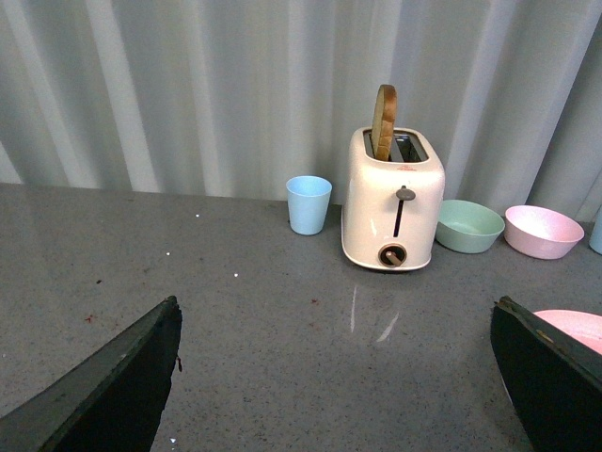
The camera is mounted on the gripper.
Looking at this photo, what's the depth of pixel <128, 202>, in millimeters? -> approx. 747 mm
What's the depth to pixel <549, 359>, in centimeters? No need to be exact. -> approx. 8 cm
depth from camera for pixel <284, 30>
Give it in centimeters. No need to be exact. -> approx. 60 cm
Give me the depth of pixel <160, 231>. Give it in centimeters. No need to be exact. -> approx. 66 cm
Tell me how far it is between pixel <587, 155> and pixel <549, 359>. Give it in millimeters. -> approx. 732 mm
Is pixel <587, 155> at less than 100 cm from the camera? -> yes
